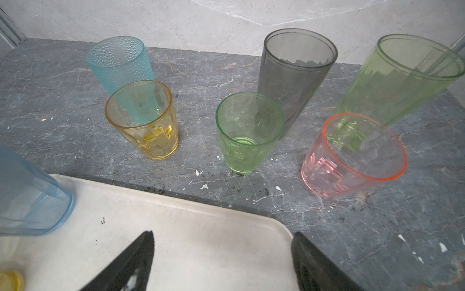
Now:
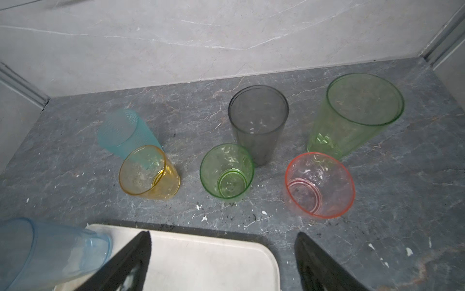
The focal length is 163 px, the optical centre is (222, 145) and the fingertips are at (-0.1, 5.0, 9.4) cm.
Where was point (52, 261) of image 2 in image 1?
out of view
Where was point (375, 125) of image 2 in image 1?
[439, 78]
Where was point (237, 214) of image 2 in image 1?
[245, 186]
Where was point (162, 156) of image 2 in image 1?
[166, 95]
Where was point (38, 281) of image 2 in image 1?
out of view
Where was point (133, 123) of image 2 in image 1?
[135, 49]
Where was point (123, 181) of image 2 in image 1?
[111, 114]
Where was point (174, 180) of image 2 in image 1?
[172, 136]
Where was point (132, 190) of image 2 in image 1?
[119, 123]
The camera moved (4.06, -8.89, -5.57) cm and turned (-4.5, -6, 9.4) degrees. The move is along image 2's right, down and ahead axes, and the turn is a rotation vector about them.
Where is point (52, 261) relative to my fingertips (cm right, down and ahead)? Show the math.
In image 1: out of view, so can't triangulate
Estimated depth ≈ 20.7 cm
Right of the camera ≈ -21.7 cm
Down from the camera ≈ 13.9 cm
Offset = (right, down, depth) - fingertips = (-21.7, 13.9, 20.7) - (-0.1, 5.0, 9.4) = (-21.6, 8.9, 11.3) cm
Would closing now pinch that exact spot? no
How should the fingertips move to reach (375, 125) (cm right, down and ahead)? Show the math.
In image 1: (439, 78)
Lens distortion: small
Without the rotation = (439, 78) rotated by (4.5, 6, -9.4) degrees = (489, 5)
Disparity in y = 5 - 125 = -120 px
Pixels from centre = 5 - 145 = -140 px
Depth = (focal length * move down - pixels from centre * move ahead) / disparity = (163 * (-8.89) - (-140) * (-5.57)) / (-120) = (-1449.07 - 779.8) / (-120) = -2228.87 / (-120) = 18.6 cm
Right of the camera ≈ 17.5 cm
Down from the camera ≈ -2.1 cm
Offset = (right, down, depth) - fingertips = (17.5, -2.1, 18.6) - (-0.1, 5.0, 9.4) = (17.6, -7.1, 9.2) cm
Would closing now pinch that exact spot? no
